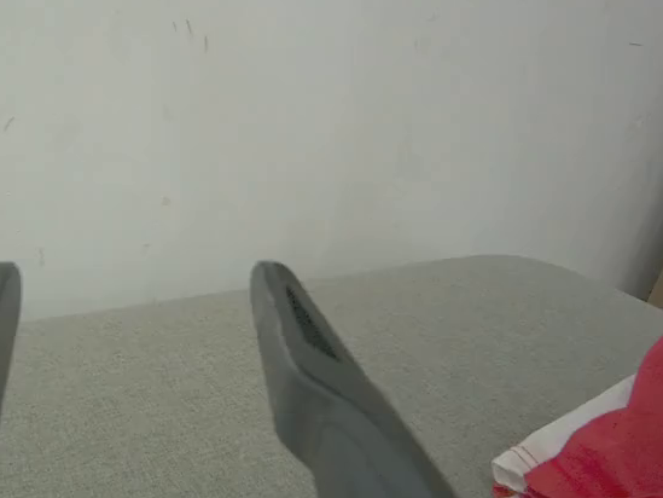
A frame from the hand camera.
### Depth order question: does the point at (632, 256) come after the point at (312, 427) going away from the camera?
yes

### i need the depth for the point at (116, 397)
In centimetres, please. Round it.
34

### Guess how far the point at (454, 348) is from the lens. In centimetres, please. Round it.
47

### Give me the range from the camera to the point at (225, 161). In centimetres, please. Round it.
56

